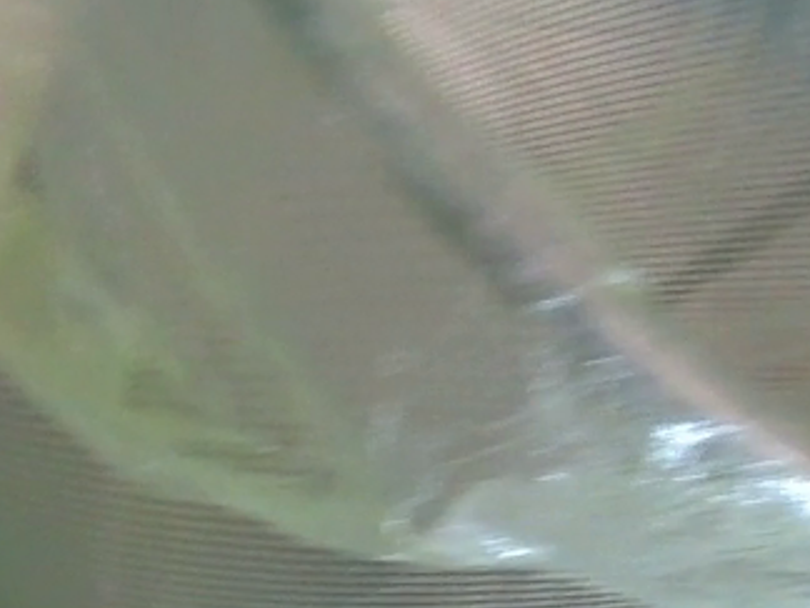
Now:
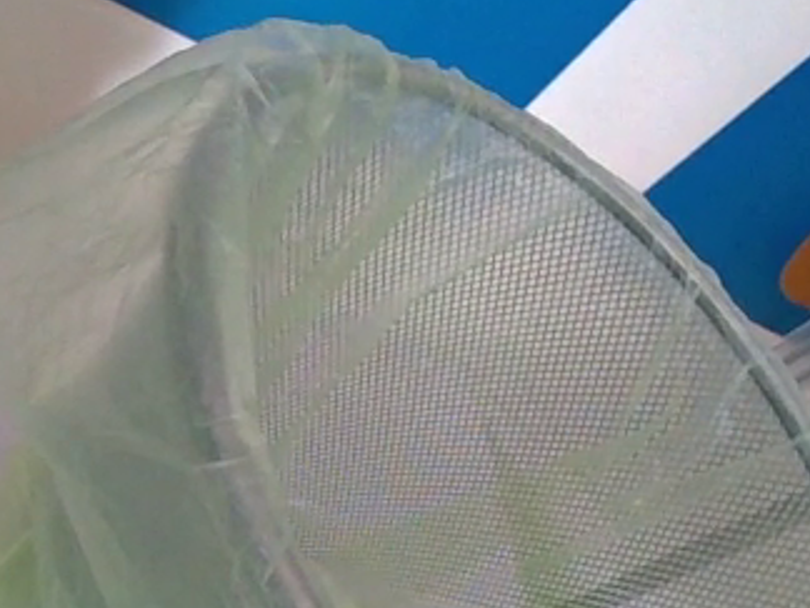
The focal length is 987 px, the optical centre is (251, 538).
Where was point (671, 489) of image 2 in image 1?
[749, 131]
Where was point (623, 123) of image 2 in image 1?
out of view
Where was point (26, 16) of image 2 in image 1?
out of view
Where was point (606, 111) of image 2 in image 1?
out of view
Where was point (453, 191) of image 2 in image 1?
out of view
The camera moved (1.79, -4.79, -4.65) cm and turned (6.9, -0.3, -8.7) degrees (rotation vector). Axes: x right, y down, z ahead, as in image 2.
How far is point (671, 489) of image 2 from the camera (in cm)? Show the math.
In image 1: (749, 131)
Lens distortion: small
Without the rotation = (749, 131) rotated by (-6.9, 0.3, 8.7) degrees = (782, 339)
Shift in y = 339 − 489 = -150 px
Pixels from centre = 339 − 538 = -199 px
Depth = (focal length × move down − pixels from centre × move ahead) ÷ shift = (987 × (-4.79) − (-199) × (-4.65)) ÷ (-150) = (-4727.73 − 925.35) ÷ (-150) = -5653.08 ÷ (-150) = 37.7 cm
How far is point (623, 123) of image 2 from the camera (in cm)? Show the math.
In image 1: out of view, so can't triangulate
Depth by eye ≈ 59.8 cm
